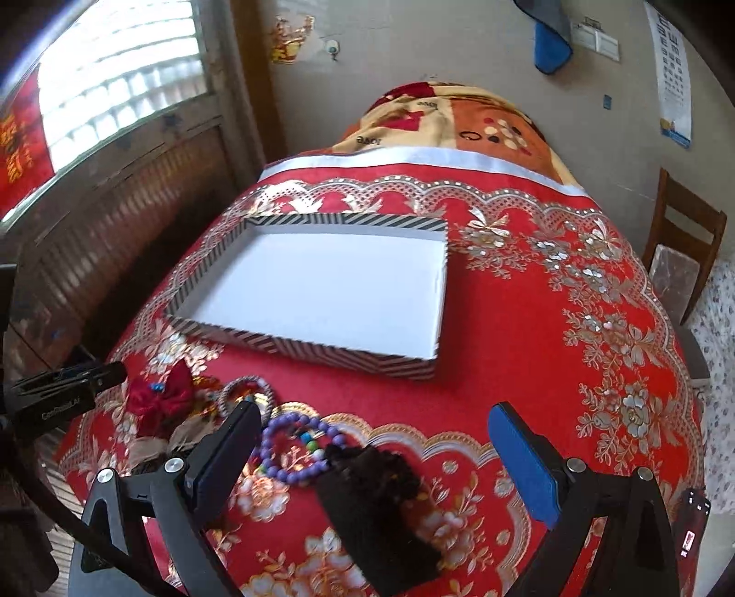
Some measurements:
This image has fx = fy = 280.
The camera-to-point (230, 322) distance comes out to 0.316 m.
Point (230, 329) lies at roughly 0.258 m from the camera.
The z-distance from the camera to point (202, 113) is 0.472 m.
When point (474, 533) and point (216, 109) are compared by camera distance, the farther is point (216, 109).
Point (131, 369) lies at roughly 0.286 m from the camera.
